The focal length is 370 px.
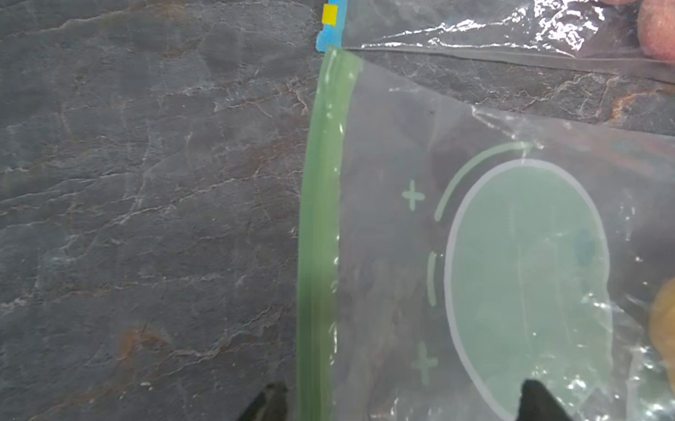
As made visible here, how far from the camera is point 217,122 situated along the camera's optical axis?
0.221 metres

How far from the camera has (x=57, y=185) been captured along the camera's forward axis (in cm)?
20.6

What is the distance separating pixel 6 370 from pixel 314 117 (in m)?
0.171

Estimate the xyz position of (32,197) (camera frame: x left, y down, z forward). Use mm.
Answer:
(141, -6, 204)

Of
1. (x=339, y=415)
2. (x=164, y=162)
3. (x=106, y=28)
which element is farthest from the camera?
(x=106, y=28)

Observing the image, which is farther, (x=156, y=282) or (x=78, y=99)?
(x=78, y=99)

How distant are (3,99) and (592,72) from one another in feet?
1.184

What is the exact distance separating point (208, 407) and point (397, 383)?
83 mm

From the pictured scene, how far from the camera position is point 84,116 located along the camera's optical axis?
0.716 feet

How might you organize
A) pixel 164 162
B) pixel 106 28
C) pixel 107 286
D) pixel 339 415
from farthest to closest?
pixel 106 28, pixel 164 162, pixel 107 286, pixel 339 415

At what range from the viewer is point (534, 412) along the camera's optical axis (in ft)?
0.261

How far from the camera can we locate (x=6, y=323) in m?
0.186

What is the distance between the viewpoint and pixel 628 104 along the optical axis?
243 mm

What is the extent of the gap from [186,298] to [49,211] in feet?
0.248

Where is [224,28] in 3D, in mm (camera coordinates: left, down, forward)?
(67, -105, 241)

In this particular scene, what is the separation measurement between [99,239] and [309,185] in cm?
10.0

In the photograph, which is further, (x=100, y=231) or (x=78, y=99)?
(x=78, y=99)

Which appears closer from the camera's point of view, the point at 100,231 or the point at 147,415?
the point at 147,415

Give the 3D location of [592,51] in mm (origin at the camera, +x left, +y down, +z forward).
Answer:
(-198, -116, 257)

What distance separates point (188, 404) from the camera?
17.7 cm

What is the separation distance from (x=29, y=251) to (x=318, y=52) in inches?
6.85

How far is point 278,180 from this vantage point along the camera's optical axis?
21.2 centimetres

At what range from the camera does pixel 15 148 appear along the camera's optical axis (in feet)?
0.693
